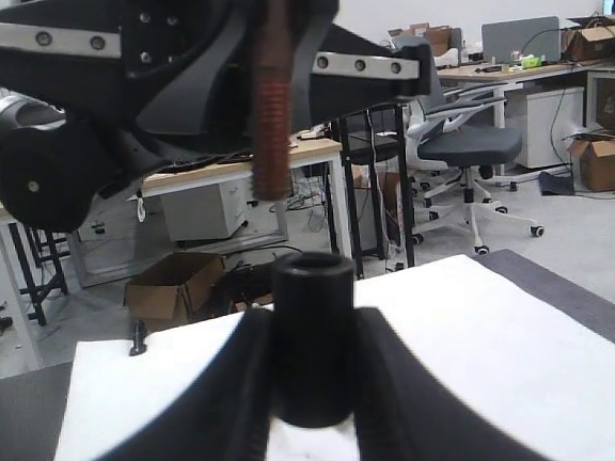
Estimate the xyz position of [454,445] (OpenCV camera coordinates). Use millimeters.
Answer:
(19, 28, 69)

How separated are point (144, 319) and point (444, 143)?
158.8 cm

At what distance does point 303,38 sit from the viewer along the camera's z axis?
0.416 feet

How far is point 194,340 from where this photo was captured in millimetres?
716

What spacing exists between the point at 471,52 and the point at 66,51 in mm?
4128

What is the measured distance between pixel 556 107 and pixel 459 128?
33.60 inches

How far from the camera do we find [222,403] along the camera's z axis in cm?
8.0

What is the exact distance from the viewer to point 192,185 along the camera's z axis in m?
1.721

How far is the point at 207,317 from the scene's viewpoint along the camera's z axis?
208.1cm

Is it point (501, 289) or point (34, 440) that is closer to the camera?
point (34, 440)

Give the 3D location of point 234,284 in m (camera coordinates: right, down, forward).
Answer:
(-0.290, 0.213, 2.100)

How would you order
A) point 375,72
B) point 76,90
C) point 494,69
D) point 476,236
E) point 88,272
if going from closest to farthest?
point 76,90, point 375,72, point 476,236, point 88,272, point 494,69

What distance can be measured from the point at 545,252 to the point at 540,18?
1.712 metres

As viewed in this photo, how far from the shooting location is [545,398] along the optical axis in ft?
1.709

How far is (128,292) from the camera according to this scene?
209.4 cm

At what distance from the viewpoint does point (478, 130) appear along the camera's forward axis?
107.14 inches

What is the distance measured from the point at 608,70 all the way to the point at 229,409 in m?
3.470

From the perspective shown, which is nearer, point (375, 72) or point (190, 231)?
point (375, 72)

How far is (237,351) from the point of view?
0.097 m

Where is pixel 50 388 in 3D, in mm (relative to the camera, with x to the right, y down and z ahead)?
(-314, 193, 662)

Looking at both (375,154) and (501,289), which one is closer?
(501,289)

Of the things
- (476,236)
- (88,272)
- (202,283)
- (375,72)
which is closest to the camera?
(375,72)

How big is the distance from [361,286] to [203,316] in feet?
4.581
